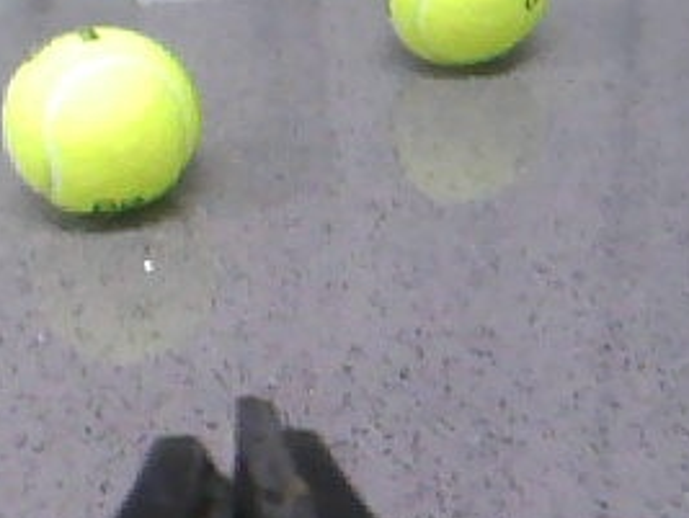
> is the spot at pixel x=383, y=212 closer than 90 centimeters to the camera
Yes.
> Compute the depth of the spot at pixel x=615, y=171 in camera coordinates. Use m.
Its depth is about 0.454 meters.
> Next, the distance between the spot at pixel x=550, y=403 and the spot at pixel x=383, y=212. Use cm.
I'd say 11.9 centimeters.
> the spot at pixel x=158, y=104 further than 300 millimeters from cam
Yes.
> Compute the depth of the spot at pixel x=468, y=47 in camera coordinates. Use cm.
52.8 centimeters or so.
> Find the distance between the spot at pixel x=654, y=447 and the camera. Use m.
Depth: 0.323 meters.
